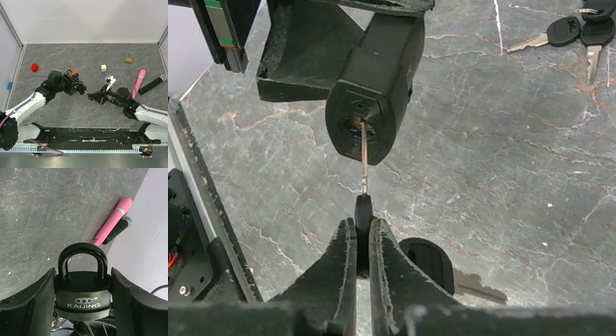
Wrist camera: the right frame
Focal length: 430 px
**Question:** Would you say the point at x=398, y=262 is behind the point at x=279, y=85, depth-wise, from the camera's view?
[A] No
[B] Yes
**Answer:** A

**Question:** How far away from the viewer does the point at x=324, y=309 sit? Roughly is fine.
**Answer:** 3 in.

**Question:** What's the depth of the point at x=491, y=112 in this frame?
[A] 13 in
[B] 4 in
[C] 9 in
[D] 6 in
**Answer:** A

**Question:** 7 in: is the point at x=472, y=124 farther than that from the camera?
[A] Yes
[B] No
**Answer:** A

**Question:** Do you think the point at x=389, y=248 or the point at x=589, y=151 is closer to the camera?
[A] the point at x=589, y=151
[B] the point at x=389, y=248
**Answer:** B

